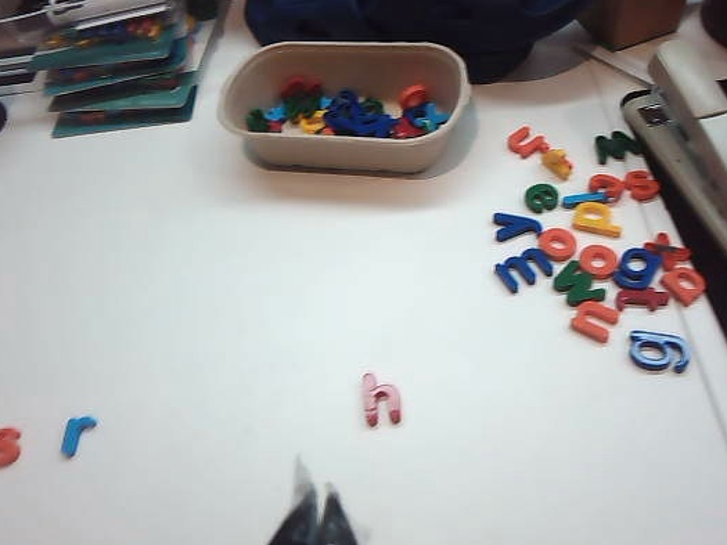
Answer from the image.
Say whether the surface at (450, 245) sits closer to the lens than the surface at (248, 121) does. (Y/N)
Y.
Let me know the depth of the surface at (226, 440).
~378 mm.
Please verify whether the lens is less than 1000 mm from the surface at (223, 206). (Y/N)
Y.
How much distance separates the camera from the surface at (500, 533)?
~325 mm.
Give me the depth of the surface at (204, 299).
~441 mm.
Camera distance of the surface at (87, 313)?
~448 mm.
